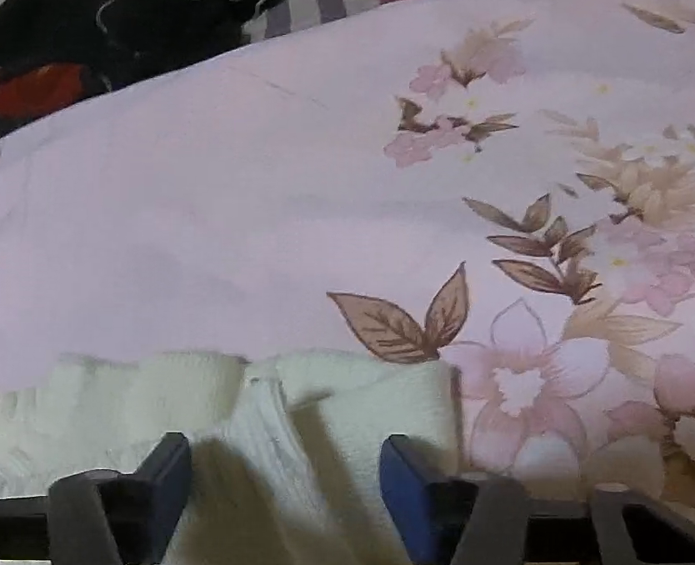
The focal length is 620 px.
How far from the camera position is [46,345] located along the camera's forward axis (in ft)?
0.77

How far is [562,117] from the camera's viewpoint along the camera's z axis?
0.834ft

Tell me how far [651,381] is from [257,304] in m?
0.14

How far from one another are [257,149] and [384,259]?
101 mm

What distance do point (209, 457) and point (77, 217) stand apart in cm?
19.0

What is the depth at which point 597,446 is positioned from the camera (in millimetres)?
161

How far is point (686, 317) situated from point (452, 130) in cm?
13.3

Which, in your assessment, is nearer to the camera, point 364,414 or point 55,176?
point 364,414

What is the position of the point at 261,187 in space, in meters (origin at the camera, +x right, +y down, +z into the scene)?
(-0.038, -0.042, 0.272)

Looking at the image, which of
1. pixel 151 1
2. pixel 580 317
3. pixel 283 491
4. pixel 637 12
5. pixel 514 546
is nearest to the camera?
pixel 514 546

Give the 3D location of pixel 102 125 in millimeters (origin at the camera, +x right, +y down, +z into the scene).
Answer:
(-146, -96, 348)

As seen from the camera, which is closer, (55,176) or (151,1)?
(55,176)

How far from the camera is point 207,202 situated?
0.895 feet

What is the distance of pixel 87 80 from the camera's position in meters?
1.00

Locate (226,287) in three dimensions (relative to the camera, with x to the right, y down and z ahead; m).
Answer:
(-0.046, 0.002, 0.235)

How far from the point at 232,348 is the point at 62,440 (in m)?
0.07

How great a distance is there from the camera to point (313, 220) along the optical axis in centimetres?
25.0

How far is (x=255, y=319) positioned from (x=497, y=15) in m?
0.22

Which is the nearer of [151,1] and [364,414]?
[364,414]

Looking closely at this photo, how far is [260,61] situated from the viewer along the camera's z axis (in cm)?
34.3

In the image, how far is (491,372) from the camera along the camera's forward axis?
0.610 ft

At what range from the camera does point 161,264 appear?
0.25 m

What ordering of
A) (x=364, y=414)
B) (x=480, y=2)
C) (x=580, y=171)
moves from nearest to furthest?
(x=364, y=414), (x=580, y=171), (x=480, y=2)
